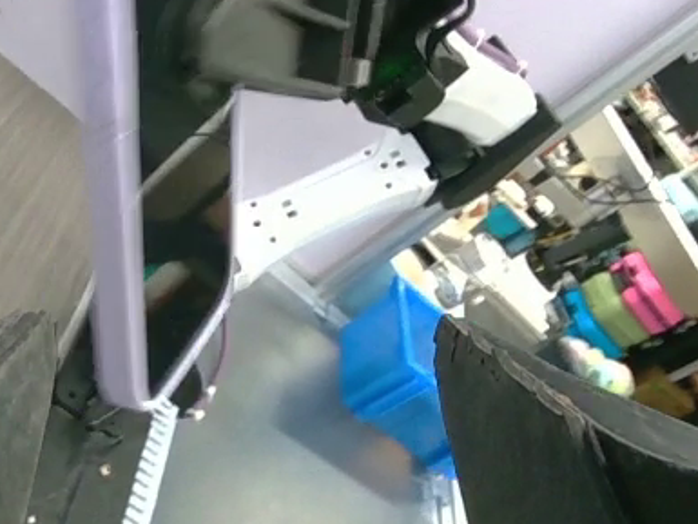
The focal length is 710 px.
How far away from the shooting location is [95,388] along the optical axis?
22.39 inches

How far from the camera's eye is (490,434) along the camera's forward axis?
0.12 m

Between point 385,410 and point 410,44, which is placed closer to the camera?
point 410,44

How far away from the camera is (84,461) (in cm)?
53.1

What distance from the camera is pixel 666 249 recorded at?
106.4cm

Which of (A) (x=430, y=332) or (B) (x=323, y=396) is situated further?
(A) (x=430, y=332)

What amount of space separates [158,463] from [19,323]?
1.647ft

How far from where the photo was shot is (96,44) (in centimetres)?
13.2

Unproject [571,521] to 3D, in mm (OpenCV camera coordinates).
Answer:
(26, 31, 90)

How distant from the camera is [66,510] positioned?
0.50 m

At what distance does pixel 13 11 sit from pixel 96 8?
2.282 ft

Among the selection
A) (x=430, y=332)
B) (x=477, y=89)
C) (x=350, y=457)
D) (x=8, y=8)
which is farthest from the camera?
(x=430, y=332)

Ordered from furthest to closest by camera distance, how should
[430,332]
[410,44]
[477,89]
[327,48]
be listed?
[430,332] → [477,89] → [410,44] → [327,48]

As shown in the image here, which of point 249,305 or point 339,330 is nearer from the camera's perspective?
point 249,305

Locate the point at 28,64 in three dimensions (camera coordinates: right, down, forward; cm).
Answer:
(-35.4, -21.9, 74.3)

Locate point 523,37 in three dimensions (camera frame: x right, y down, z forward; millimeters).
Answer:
(177, -231, 748)

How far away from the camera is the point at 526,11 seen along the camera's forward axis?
28.82 inches

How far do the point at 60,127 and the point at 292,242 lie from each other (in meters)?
0.34

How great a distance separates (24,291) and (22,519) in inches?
19.83

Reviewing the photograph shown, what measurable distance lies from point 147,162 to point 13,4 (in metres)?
0.68

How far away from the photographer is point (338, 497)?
2.475 feet

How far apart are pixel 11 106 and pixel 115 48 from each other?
0.64m

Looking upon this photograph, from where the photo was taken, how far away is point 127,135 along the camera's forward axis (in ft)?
0.47
